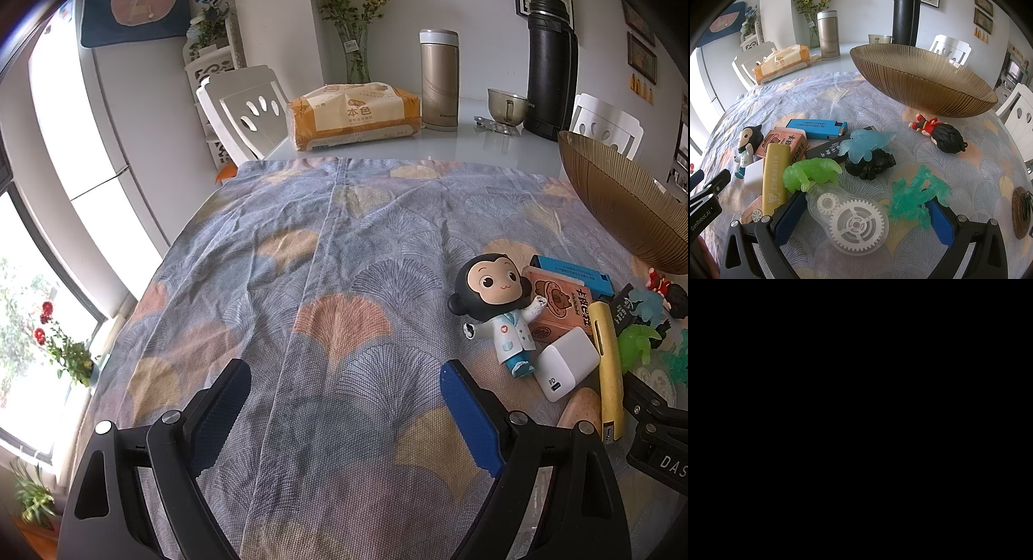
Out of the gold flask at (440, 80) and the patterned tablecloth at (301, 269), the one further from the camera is the gold flask.
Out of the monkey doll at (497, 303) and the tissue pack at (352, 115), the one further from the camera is the tissue pack.
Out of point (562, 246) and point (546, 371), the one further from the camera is point (562, 246).
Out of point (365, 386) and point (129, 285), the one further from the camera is point (129, 285).
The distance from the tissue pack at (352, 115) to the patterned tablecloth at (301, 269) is 26.9 cm.
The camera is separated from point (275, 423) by 11.0 cm.
